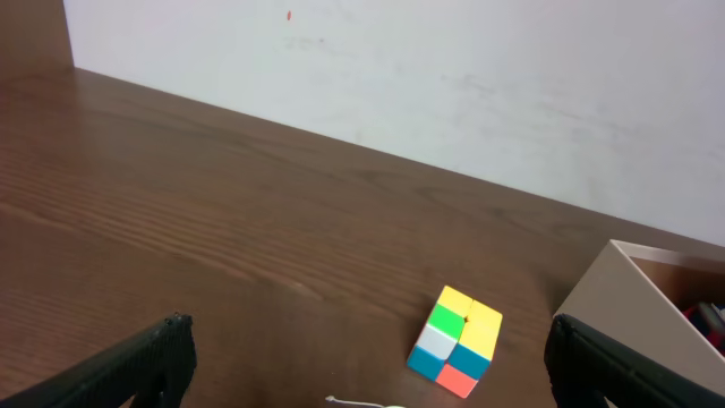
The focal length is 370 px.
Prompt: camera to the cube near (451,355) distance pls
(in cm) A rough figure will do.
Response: 26 centimeters

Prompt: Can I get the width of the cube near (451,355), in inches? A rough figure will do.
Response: 2 inches

